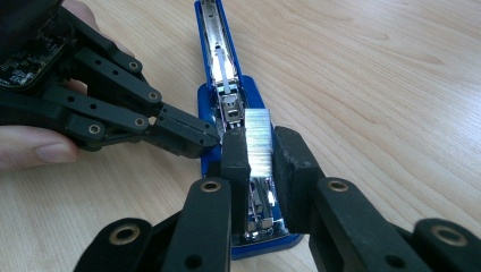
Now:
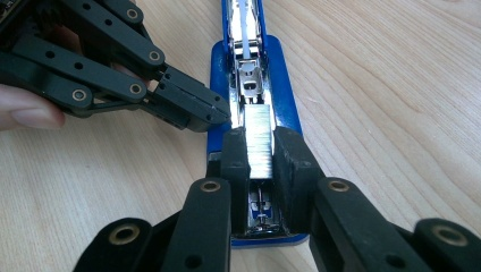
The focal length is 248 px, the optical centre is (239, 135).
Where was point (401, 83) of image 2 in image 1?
[356, 102]
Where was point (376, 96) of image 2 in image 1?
[338, 114]
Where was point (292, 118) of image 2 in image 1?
hidden
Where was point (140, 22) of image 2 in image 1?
[139, 71]
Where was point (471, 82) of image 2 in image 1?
[409, 95]
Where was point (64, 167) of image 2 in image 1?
[67, 207]
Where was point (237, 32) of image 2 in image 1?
[218, 74]
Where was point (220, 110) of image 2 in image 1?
[211, 135]
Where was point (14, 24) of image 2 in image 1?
[44, 78]
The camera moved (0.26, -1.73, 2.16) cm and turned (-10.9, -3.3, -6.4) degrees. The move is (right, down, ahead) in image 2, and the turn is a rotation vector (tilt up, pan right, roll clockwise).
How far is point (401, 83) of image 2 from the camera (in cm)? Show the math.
Match in image 1: (356, 102)
Lens distortion: small
Without the rotation = (356, 102) rotated by (10.9, 3.3, 6.4) degrees = (385, 66)
Shift in y = 66 - 83 = -17 px
Pixels from centre = 66 - 135 = -69 px
Depth = (focal length * move down - pixels from centre * move ahead) / shift = (248 * (-1.73) - (-69) * 2.16) / (-17) = (-429.04 - (-149.04)) / (-17) = -280 / (-17) = 16.5 cm
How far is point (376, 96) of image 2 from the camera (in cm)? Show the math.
Match in image 1: (338, 114)
Lens distortion: small
Without the rotation = (338, 114) rotated by (10.9, 3.3, 6.4) degrees = (363, 77)
Shift in y = 77 - 96 = -19 px
Pixels from centre = 77 - 135 = -58 px
Depth = (focal length * move down - pixels from centre * move ahead) / shift = (248 * (-1.73) - (-58) * 2.16) / (-19) = (-429.04 - (-125.28)) / (-19) = -303.76 / (-19) = 16.0 cm
